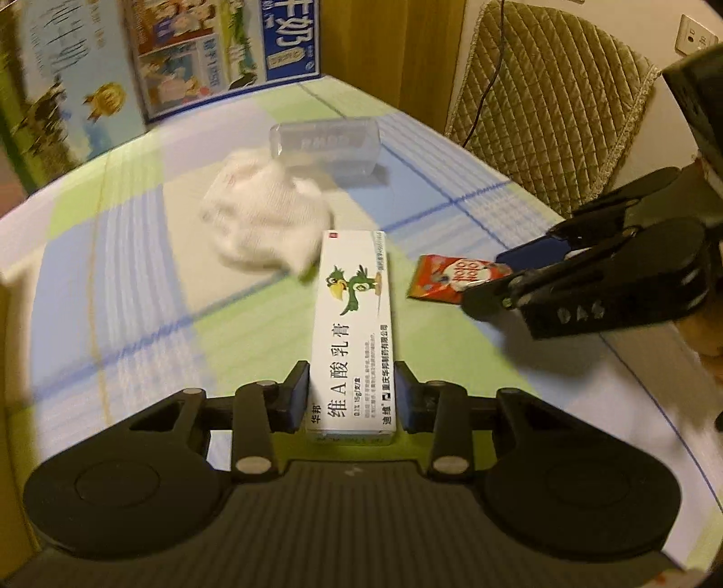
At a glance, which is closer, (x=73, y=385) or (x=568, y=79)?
(x=73, y=385)

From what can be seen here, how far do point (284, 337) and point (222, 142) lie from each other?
25.9 centimetres

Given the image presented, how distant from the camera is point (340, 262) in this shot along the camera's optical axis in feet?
0.613

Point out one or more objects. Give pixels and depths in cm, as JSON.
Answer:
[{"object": "white ointment box", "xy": [353, 326], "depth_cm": 16.2}, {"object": "quilted chair", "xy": [551, 99], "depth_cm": 52.4}, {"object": "packet", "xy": [445, 278], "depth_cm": 20.3}]

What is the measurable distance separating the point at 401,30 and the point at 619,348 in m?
0.728

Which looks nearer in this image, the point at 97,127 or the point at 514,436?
the point at 514,436

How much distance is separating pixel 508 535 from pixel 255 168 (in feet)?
0.750

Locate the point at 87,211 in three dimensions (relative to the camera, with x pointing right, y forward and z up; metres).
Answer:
(-0.272, 0.258, 0.077)

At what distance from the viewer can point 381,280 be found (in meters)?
0.180

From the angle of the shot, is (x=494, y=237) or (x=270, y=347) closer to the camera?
(x=270, y=347)

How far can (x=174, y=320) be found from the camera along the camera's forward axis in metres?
0.191

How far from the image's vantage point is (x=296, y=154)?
233mm

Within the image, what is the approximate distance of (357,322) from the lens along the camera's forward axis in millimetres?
164

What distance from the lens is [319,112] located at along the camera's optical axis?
1.236 feet

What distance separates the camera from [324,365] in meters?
0.149

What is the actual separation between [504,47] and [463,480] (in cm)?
80.3

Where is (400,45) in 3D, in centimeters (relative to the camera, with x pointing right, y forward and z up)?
(10.4, 60.6, 53.8)

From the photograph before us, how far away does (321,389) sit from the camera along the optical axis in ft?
0.465
